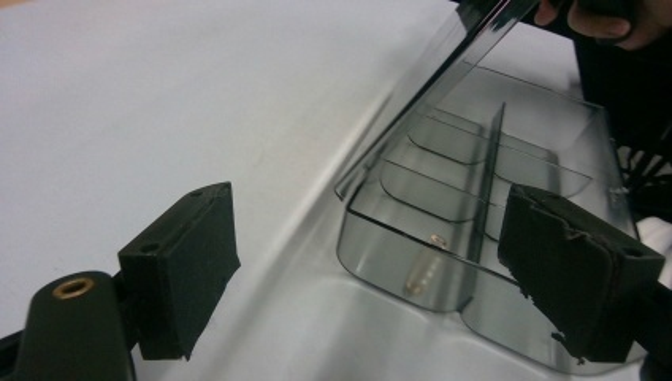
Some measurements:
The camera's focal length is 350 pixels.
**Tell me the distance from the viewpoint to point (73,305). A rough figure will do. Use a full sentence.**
Relative to the camera, point (73,305) sits at a depth of 0.06 meters.

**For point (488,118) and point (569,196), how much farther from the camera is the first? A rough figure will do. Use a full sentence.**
Along the optical axis, point (488,118) lies beyond point (569,196) by 0.05 meters.

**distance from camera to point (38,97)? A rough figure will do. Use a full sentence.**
The estimated depth of point (38,97) from the camera is 0.22 meters.

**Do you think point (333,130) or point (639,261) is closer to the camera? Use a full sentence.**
Between point (333,130) and point (639,261), the one that comes first in depth is point (639,261).

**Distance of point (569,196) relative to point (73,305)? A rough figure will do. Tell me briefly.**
As the crow flies, point (73,305) to point (569,196) is 0.26 meters.

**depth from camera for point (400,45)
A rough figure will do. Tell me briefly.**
Point (400,45) has a depth from the camera of 0.37 meters.

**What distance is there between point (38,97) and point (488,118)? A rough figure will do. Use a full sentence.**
A straight line from point (38,97) to point (488,118) would be 0.32 meters long.

